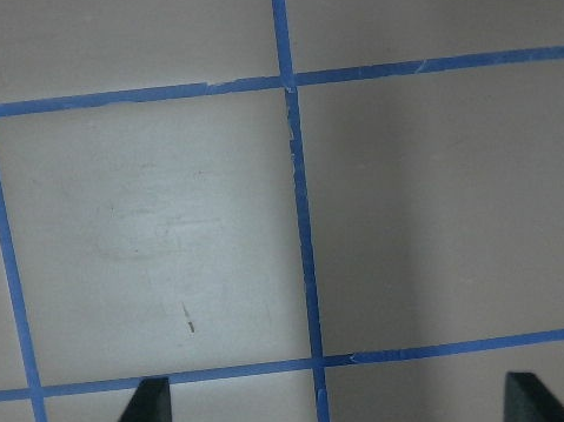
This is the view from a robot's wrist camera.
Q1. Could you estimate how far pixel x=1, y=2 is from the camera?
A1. about 40.9cm

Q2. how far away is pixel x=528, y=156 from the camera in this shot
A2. about 43.6cm

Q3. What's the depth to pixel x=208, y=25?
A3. about 41.3cm

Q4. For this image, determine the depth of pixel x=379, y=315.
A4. about 46.3cm

